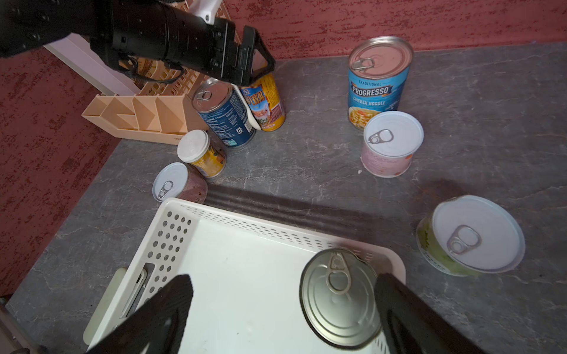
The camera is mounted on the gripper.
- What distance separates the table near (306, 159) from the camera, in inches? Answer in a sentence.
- The estimated depth of the table near (306, 159) from the camera is 14.8 inches.
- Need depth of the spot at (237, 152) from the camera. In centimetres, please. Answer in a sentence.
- In this image, the depth of the spot at (237, 152) is roughly 43.4 centimetres.
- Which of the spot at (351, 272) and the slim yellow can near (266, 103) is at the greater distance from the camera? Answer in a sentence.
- Measured from the camera, the farther of the spot at (351, 272) and the slim yellow can near (266, 103) is the slim yellow can near (266, 103).
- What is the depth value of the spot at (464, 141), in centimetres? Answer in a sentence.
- Measured from the camera, the spot at (464, 141) is 31.0 centimetres away.
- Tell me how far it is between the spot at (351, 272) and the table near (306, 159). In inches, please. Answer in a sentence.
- In the real scene, the spot at (351, 272) and the table near (306, 159) are separated by 8.8 inches, point to point.
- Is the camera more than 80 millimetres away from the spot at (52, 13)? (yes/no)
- yes
